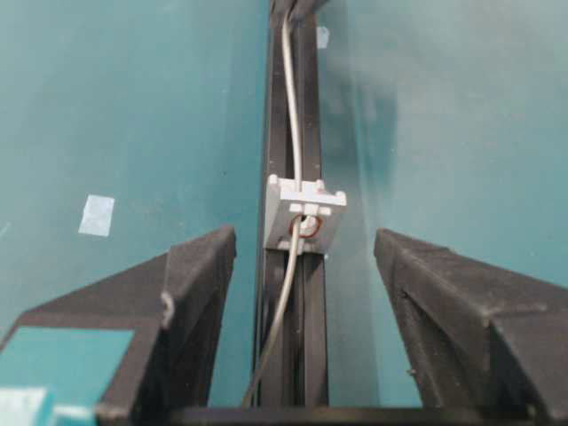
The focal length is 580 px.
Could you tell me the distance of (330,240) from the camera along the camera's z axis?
17.9 centimetres

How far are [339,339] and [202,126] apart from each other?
0.372ft

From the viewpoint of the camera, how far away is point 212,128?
25.9 centimetres

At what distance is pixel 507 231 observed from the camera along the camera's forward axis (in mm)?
255

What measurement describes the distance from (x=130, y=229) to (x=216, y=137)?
61 millimetres

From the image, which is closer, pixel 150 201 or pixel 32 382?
pixel 32 382

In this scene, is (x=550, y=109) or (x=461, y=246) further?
(x=550, y=109)

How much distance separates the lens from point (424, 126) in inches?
11.19

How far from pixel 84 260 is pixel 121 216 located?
0.023 meters

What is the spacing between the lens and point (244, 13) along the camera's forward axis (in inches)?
12.24

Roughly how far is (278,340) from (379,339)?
2.38 inches

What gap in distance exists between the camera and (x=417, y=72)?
12.12 inches

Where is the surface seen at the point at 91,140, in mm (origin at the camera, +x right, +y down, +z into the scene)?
(-79, -34, 243)

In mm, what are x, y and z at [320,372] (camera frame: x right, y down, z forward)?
(11, 42, 163)

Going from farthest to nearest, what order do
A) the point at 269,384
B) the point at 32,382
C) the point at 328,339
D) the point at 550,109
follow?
1. the point at 550,109
2. the point at 328,339
3. the point at 269,384
4. the point at 32,382

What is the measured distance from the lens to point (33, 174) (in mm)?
229

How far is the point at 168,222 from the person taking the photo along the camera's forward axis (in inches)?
8.92
